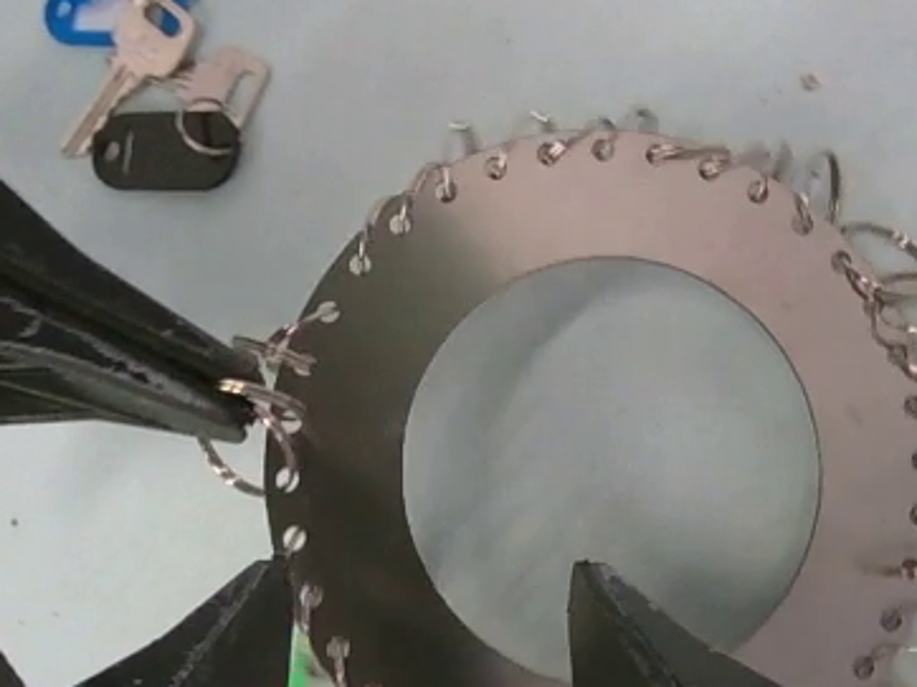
[request] gripper too close to the black tag at (165,148). which way should it move sideways, left or right?
Options: right | left
[reply] right
[request] is the robot's hand on the left or right of the keys at (143,54) in this shot?
Options: right | left
[reply] right
